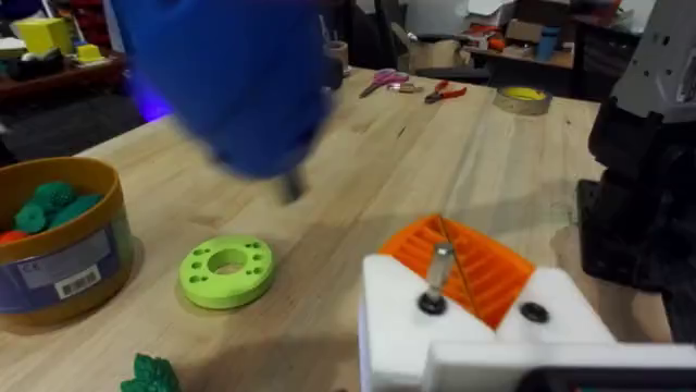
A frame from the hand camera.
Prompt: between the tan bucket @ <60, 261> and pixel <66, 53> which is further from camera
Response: Pixel <66, 53>.

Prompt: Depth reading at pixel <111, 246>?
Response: 34.3 cm.

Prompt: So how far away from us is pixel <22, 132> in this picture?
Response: 270.7 cm.

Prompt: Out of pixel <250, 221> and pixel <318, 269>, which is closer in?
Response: Pixel <318, 269>.

